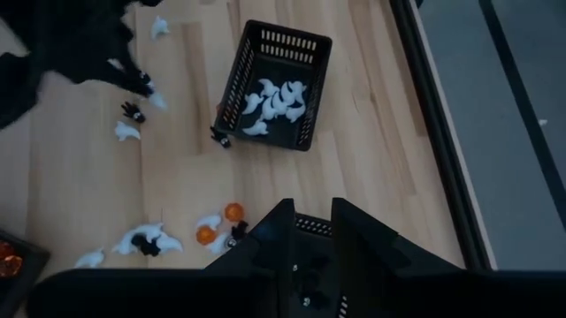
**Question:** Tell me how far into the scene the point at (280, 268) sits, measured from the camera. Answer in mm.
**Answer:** 69 mm

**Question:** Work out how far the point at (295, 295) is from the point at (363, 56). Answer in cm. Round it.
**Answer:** 34 cm

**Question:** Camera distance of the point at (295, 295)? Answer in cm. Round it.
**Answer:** 34 cm

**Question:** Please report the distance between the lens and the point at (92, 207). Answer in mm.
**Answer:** 352 mm

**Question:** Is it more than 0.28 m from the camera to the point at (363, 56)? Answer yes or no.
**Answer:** yes

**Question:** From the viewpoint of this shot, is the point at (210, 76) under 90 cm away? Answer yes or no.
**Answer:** yes

